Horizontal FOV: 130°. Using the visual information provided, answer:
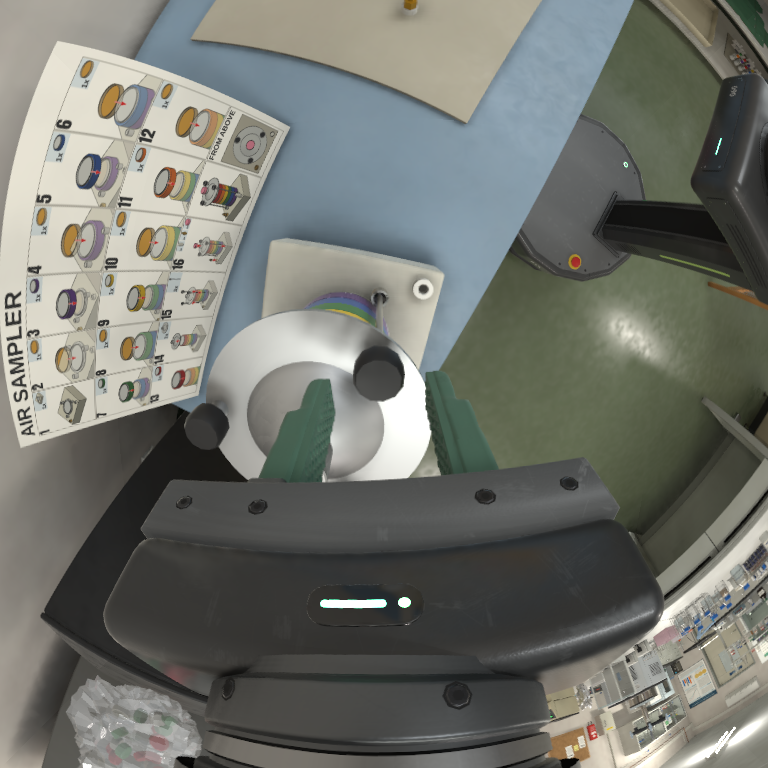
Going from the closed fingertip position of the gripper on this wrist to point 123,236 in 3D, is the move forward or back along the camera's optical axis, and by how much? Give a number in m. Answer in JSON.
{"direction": "forward", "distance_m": 0.087}

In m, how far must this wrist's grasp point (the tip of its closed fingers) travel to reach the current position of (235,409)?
0.115

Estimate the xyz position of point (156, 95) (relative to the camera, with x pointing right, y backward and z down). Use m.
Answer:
(-0.208, -0.179, -0.264)

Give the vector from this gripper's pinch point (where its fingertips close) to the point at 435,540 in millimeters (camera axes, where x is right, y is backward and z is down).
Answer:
(12, 104, 25)

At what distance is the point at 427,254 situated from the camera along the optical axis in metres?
0.412

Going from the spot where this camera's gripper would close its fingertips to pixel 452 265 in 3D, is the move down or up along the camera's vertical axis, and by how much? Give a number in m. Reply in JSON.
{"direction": "up", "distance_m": 0.159}

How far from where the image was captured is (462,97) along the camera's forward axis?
0.308 metres

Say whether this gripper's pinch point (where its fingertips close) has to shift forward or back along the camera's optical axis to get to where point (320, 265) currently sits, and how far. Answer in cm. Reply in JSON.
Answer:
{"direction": "forward", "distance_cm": 19.1}

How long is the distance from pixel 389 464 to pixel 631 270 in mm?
1461

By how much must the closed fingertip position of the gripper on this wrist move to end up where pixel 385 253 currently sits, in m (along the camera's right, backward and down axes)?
(0.004, -0.248, -0.171)

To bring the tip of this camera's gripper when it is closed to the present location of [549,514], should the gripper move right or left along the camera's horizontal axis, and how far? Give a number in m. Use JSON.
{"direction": "right", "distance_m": 0.037}

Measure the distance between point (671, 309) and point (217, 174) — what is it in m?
1.788

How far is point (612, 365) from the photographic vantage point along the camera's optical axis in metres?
1.311

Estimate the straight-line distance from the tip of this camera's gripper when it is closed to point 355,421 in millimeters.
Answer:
52

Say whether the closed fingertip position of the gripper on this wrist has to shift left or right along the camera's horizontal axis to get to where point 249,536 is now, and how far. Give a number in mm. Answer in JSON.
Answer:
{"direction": "left", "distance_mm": 25}

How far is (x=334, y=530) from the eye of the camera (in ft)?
0.208

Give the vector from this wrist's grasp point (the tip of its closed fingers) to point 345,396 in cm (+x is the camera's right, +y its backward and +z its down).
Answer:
(-2.1, -4.2, 0.3)

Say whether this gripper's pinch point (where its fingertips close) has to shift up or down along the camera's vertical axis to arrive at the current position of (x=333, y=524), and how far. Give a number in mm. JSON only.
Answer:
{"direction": "down", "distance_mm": 24}

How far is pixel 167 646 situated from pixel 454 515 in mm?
61

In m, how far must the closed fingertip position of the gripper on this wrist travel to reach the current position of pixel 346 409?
0.048
